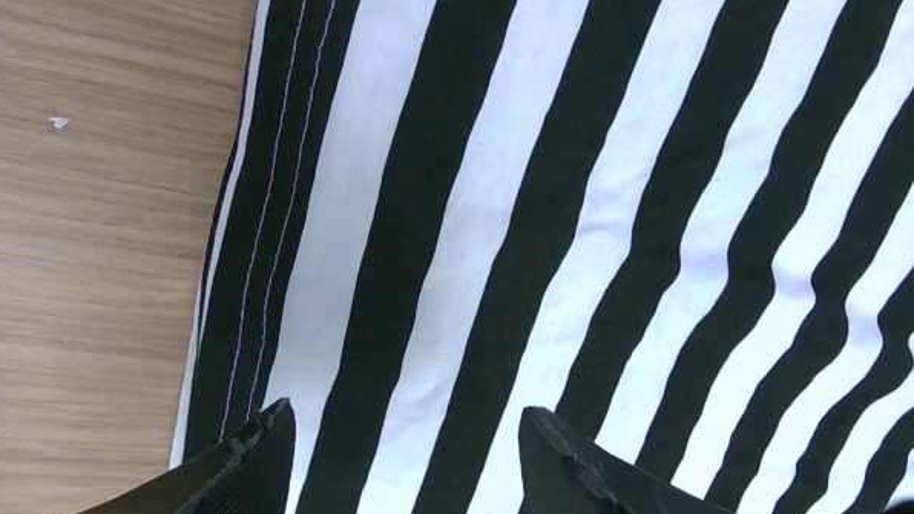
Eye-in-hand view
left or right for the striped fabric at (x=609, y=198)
I'm going with right.

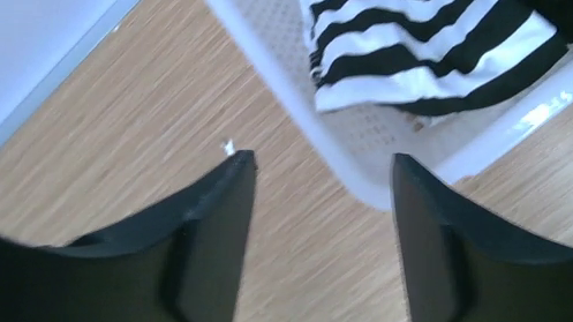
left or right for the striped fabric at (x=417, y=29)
I'm going with right.

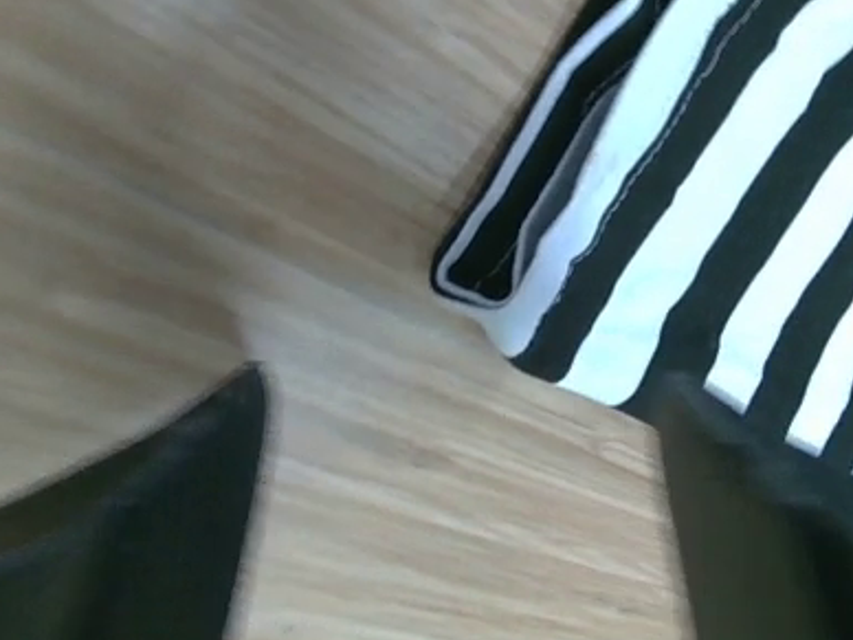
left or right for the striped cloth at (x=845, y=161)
I'm going with right.

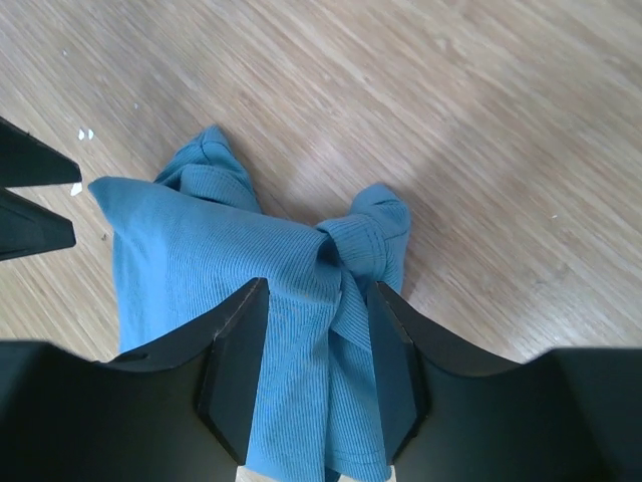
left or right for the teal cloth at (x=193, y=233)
I'm going with left.

